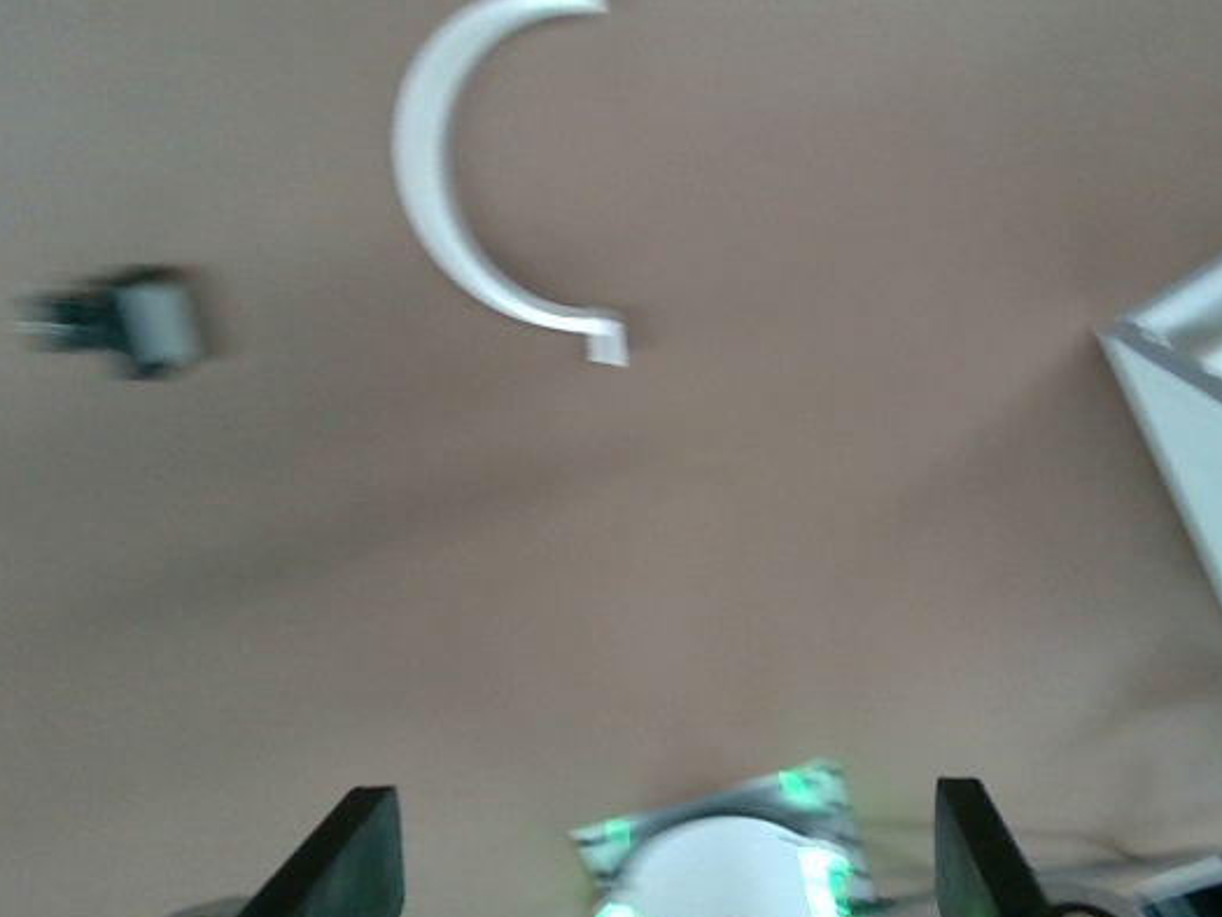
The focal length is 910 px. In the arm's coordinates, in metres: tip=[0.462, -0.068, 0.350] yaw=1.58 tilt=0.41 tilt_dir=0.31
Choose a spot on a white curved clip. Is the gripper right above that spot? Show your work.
White curved clip: pixel (472, 33)
Spot straight below the gripper: (620, 272)
Gap right in the image ≈ -0.060 m
Gap up in the image ≈ 0.118 m
Image right, in the arm's axes = (cos(yaw), sin(yaw)) = (cos(1.58), sin(1.58)) = (-0.009, 1.000)
Image up, in the arm's axes = (-sin(yaw), cos(yaw)) = (-1.000, -0.009)
Move = gap right × image right + gap up × image up = -0.060 × (-0.009, 1.000) + 0.118 × (-1.000, -0.009) = (-0.117, -0.061) m
Target = tip + move = (0.462, -0.068) + (-0.117, -0.061) = (0.345, -0.129) m
Distance to move = √((-0.117)² + (-0.061)²) = 0.132 m
Lined up (within 0.02 m)? 0.132 ≥ 0.02, so no
